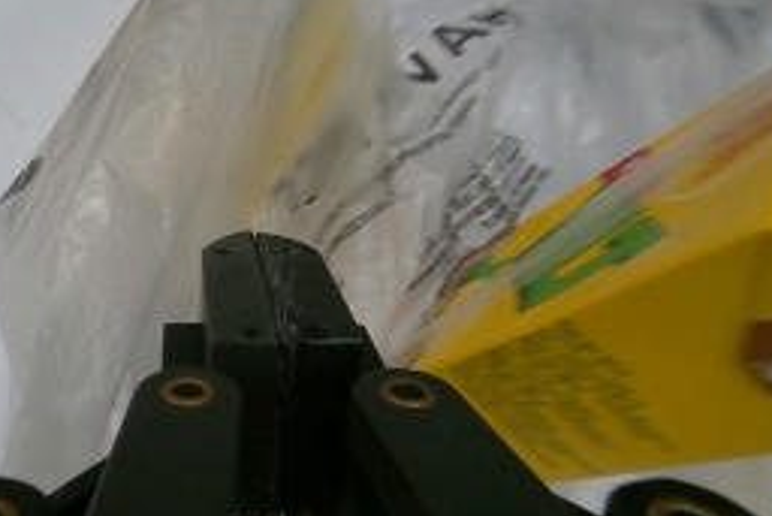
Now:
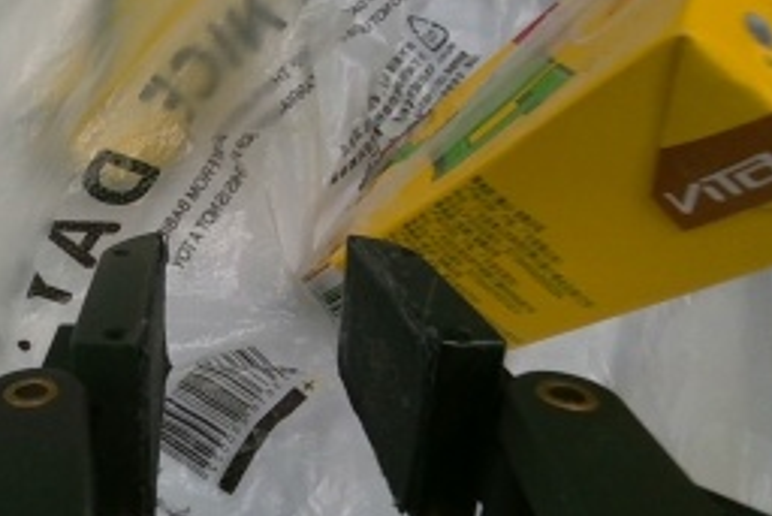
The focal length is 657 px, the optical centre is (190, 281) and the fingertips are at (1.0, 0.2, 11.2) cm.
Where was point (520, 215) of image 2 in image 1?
[606, 359]
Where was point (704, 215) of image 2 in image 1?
out of view
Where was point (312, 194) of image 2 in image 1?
[390, 300]
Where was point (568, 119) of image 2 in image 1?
[661, 282]
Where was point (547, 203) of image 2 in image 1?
[634, 352]
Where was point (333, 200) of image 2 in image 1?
[410, 306]
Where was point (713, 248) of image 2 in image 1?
out of view
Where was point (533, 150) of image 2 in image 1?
[624, 303]
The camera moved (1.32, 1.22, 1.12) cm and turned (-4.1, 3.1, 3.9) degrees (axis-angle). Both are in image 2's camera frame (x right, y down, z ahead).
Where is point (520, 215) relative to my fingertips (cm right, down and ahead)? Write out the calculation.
Match in image 1: (606, 359)
Lens distortion: small
Without the rotation = (606, 359) rotated by (4.1, -3.1, -3.9) degrees = (559, 284)
Disparity in y = 284 - 215 = 69 px
Pixels from centre = 284 - 281 = 3 px
Depth = (focal length · move down - pixels from centre · move ahead) / disparity = (657 · 1.22 - 3 · 1.12) / 69 = (801.54 - 3.36) / 69 = 798.18 / 69 = 11.6 cm
Right of the camera = (x - centre x) · depth / focal length = (520 - 190) · 11.6 / 657 = 5.8 cm
Down from the camera = (y - centre y) · depth / focal length = (215 - 281) · 11.6 / 657 = -1.2 cm
From the fingertips = (right, down, depth) - fingertips = (5.8, -1.2, 11.6) - (1.0, 0.2, 11.2) = (4.8, -1.4, 0.4) cm
Is that point where the fingertips would close? maybe
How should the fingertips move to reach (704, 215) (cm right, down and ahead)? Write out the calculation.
Match in image 1: out of view, so can't triangulate
Depth ≈ 9.7 cm
Right of the camera = (x - centre x) · depth / focal length = (704 - 190) · 9.7 / 657 = 7.6 cm
Down from the camera = (y - centre y) · depth / focal length = (215 - 281) · 9.7 / 657 = -1.0 cm
From the fingertips = (right, down, depth) - fingertips = (7.6, -1.0, 9.7) - (1.0, 0.2, 11.2) = (6.6, -1.2, -1.5) cm
Is that point where the fingertips would close? no
